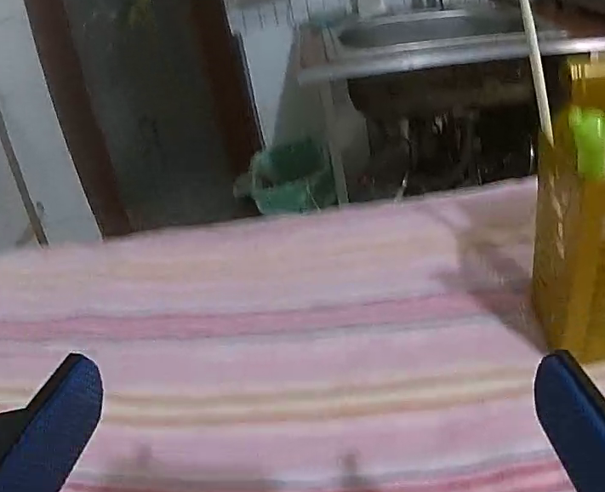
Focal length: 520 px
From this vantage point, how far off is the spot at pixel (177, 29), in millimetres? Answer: roughly 1461 mm
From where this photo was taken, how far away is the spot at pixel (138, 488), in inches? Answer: roughly 10.6 in
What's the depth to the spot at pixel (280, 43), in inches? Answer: roughly 57.7 in
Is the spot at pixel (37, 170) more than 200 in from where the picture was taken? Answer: no
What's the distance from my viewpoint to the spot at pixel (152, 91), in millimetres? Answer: roughly 1572 mm
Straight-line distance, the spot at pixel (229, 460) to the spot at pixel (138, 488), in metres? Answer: roughly 0.056 m
